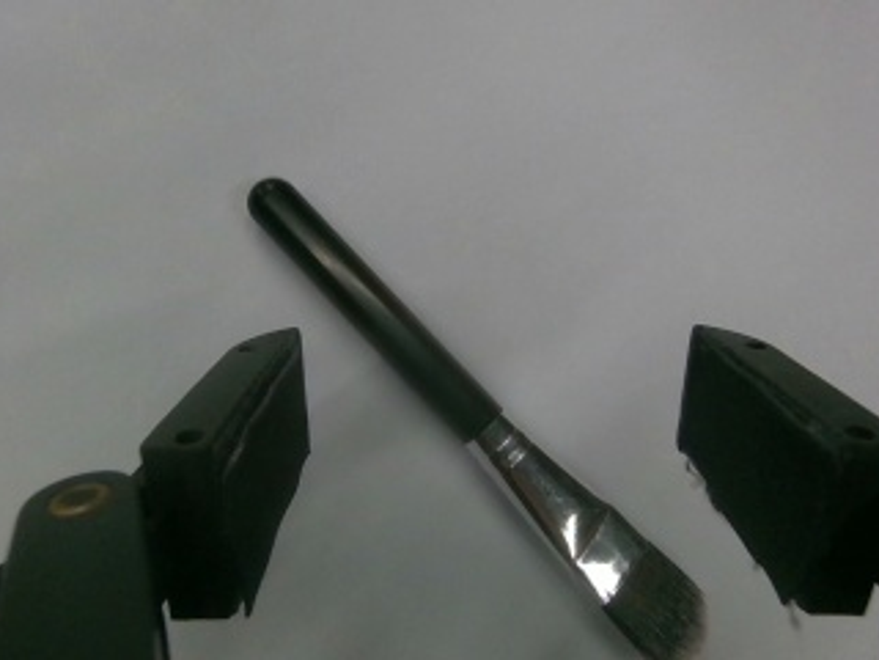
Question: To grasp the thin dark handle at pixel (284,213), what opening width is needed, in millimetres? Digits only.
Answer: 11

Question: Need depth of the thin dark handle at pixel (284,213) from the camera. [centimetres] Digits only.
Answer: 13.0

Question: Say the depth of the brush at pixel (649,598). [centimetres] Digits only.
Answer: 12.9

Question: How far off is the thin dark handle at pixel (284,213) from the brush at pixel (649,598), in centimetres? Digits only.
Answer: 11.5

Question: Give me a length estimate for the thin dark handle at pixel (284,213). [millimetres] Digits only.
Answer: 73

